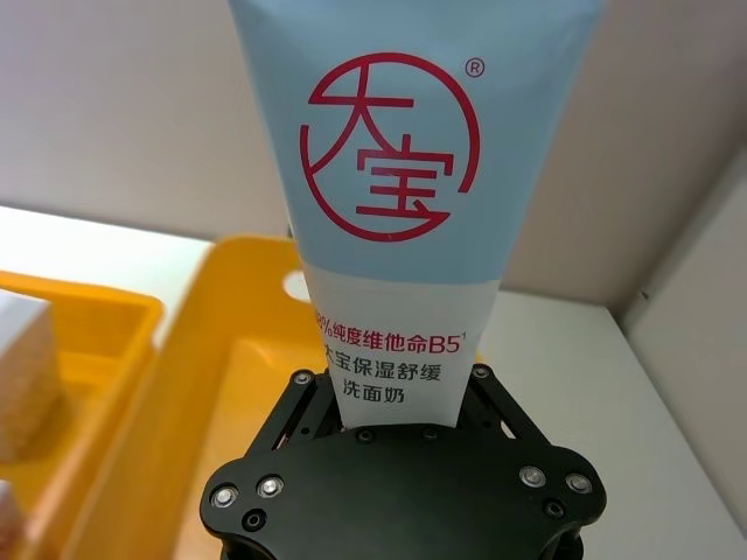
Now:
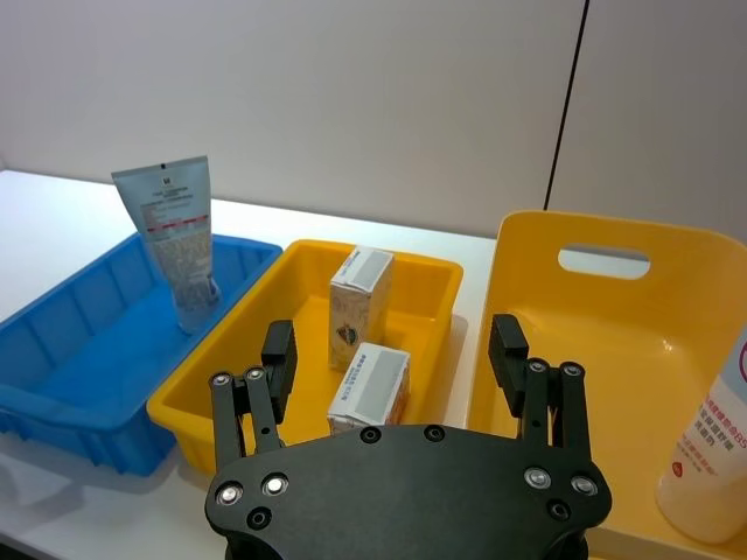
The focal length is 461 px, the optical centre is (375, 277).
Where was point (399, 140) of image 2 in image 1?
[107, 117]
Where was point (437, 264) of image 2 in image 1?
[128, 297]
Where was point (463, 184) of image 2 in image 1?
[197, 179]
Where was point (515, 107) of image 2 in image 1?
[248, 96]
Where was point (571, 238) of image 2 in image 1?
[291, 266]
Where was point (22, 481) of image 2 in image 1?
out of view
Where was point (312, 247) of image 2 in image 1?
out of view
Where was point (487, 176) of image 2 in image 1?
[223, 172]
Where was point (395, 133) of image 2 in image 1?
[99, 107]
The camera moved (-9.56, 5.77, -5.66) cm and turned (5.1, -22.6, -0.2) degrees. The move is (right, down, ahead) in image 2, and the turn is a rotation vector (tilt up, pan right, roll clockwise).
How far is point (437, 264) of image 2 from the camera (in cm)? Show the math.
Same point in image 1: (128, 297)
Lens distortion: small
Without the rotation = (128, 297) rotated by (-5.1, 22.6, 0.2) degrees = (329, 334)
Disparity in x = 329 − 437 = -108 px
Pixels from centre = 329 − 375 = -46 px
Depth = (focal length × move right − pixels from centre × move ahead) ÷ disparity = (461 × (-9.56) − (-46) × (-5.66)) ÷ (-108) = (-4407.16 − 260.36) ÷ (-108) = -4667.52 ÷ (-108) = 43.2 cm
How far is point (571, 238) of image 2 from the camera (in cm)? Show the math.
Same point in image 1: (291, 266)
Lens distortion: small
Without the rotation = (291, 266) rotated by (-5.1, 22.6, 0.2) degrees = (475, 308)
Disparity in x = 475 − 571 = -96 px
Pixels from centre = 475 − 375 = 100 px
Depth = (focal length × move right − pixels from centre × move ahead) ÷ disparity = (461 × (-9.56) − 100 × (-5.66)) ÷ (-96) = (-4407.16 − (-566)) ÷ (-96) = -3841.16 ÷ (-96) = 40.0 cm
